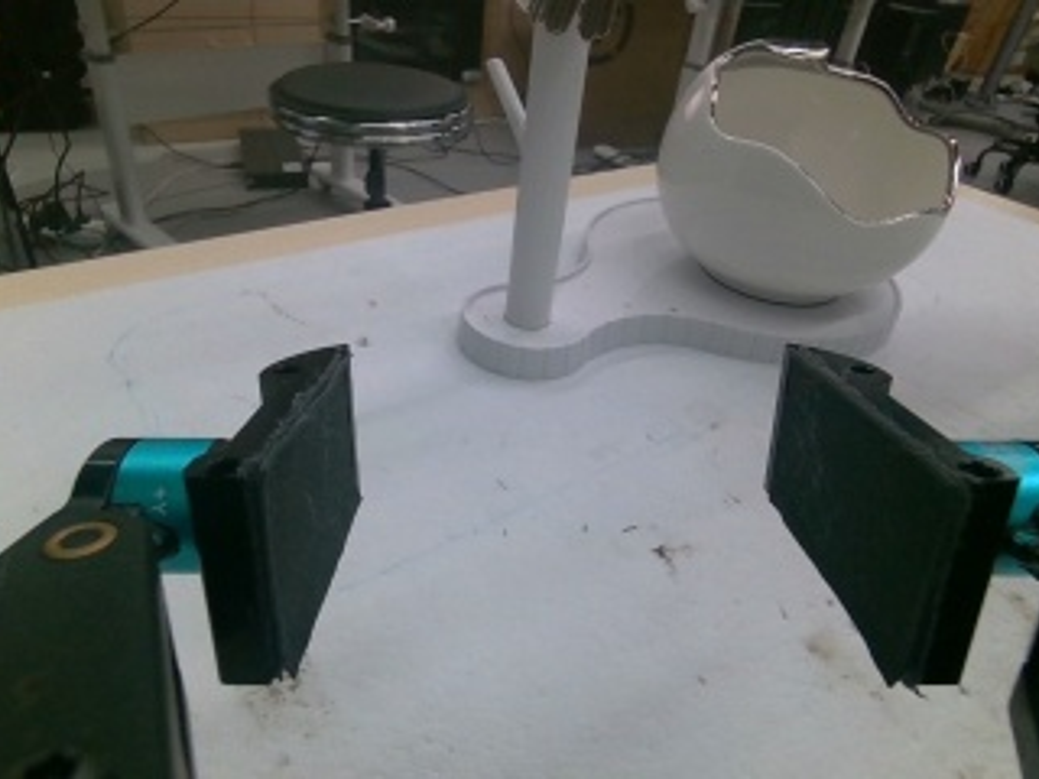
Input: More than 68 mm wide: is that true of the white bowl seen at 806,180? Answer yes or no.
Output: yes
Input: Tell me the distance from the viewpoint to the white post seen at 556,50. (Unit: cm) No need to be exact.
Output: 23
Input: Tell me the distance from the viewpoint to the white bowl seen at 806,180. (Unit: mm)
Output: 281
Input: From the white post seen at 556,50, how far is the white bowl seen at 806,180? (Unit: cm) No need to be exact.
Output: 12
